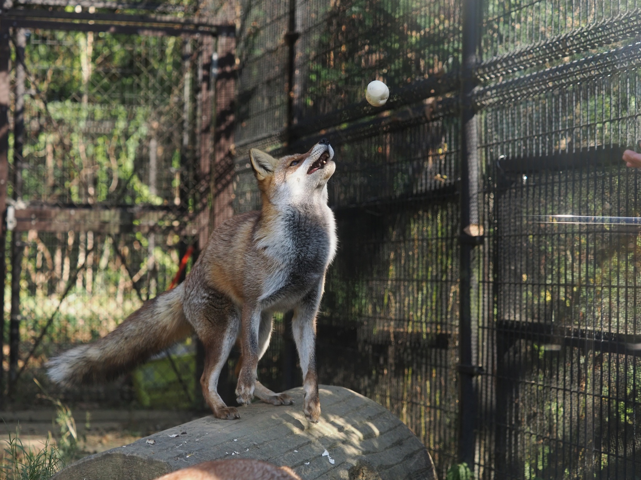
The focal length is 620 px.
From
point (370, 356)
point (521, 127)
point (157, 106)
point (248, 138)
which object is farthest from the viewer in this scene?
point (157, 106)

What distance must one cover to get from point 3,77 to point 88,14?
1.14 meters

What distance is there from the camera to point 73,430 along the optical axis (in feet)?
15.8

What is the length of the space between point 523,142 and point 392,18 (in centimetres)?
173

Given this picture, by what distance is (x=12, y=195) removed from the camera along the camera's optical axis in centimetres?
694

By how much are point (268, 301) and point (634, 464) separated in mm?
2075

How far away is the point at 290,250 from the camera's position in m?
3.67

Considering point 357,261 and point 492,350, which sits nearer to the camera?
point 492,350

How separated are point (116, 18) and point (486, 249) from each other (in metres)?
4.75

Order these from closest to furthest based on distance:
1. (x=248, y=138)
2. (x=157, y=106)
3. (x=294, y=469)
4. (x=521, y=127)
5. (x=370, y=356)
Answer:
(x=294, y=469) → (x=521, y=127) → (x=370, y=356) → (x=248, y=138) → (x=157, y=106)

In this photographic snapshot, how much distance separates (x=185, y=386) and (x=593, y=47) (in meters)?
5.48

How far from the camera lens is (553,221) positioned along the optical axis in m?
3.37

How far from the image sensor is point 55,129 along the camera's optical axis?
6625mm

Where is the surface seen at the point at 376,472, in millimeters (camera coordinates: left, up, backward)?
(-298, -1237, -3287)

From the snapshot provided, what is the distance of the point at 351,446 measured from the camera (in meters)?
3.33

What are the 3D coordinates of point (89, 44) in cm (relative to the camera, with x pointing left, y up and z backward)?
(363, 307, -974)

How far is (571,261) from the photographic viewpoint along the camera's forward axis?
11.0ft

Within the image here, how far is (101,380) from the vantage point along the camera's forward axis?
163 inches

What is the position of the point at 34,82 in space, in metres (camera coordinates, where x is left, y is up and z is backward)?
(3.06, 1.69, -6.63)

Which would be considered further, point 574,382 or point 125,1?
point 125,1

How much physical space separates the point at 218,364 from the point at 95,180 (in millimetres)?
5913

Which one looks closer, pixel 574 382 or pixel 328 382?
pixel 574 382

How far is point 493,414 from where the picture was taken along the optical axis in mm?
3811
